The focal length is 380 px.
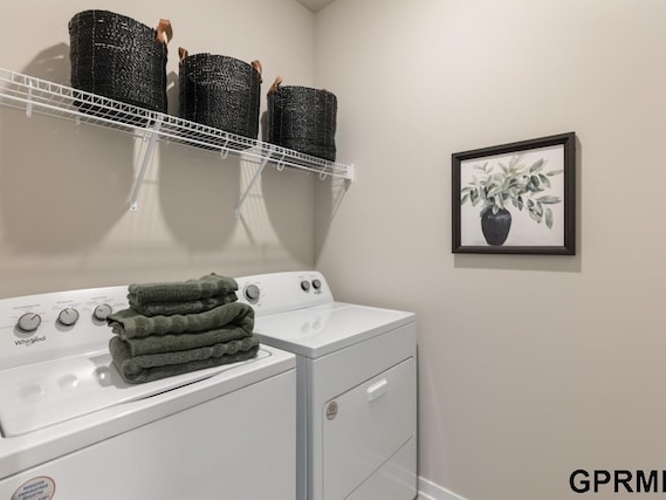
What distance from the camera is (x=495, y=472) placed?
1476 millimetres

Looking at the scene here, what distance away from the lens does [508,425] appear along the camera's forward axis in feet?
4.76

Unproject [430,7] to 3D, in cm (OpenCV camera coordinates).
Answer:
(43, -106, 164)

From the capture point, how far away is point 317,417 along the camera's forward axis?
1.13 meters

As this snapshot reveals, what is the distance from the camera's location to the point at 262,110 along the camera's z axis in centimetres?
180

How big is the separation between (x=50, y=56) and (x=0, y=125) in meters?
0.27

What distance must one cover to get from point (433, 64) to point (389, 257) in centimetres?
87

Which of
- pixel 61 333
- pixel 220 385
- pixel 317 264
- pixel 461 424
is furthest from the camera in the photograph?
pixel 317 264

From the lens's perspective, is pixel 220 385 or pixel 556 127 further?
pixel 556 127

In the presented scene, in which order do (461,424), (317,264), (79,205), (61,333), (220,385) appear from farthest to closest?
1. (317,264)
2. (461,424)
3. (79,205)
4. (61,333)
5. (220,385)

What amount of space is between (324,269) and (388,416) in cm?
86

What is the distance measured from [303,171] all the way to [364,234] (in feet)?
1.62

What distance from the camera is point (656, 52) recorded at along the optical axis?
1150 mm

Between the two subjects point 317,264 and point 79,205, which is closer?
point 79,205

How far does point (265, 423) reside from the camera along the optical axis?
3.19 feet

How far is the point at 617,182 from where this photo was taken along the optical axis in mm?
1211

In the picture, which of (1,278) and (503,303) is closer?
(1,278)

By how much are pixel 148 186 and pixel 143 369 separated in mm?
809

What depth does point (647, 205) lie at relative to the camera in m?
1.16

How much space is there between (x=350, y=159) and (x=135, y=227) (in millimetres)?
1054

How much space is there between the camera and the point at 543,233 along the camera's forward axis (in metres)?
1.34

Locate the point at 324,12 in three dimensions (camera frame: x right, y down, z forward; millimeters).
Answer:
(-45, -1312, 2070)

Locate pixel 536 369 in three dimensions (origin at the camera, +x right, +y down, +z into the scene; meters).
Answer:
(0.75, 0.44, 1.38)
